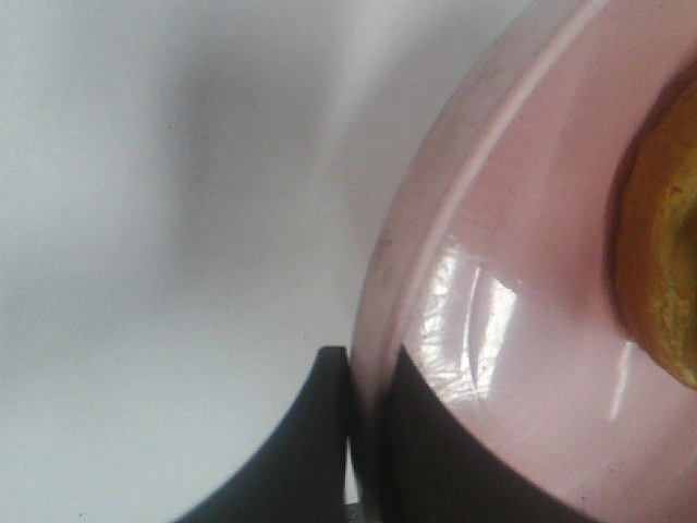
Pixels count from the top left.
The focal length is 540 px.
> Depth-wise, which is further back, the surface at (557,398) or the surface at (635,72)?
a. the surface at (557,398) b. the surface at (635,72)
a
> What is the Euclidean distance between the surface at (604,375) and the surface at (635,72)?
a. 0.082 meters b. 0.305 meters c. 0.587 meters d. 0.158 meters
a
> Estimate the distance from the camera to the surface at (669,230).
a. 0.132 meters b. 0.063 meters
a
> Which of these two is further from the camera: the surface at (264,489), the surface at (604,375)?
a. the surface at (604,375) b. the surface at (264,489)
a
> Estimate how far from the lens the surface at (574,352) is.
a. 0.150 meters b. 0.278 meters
a
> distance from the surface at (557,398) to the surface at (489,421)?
0.023 meters
